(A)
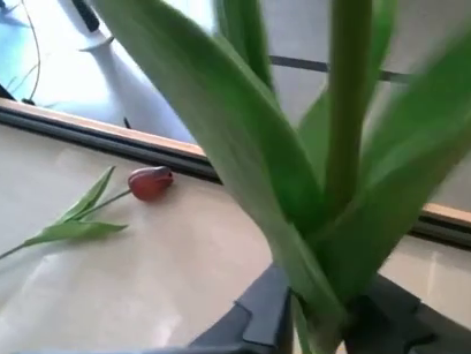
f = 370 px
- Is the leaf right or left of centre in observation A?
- right
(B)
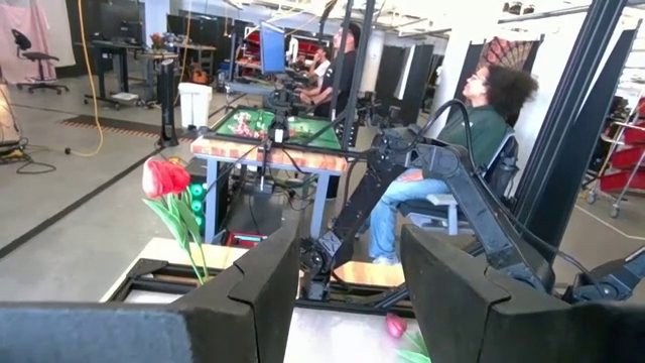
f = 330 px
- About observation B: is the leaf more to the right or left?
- left
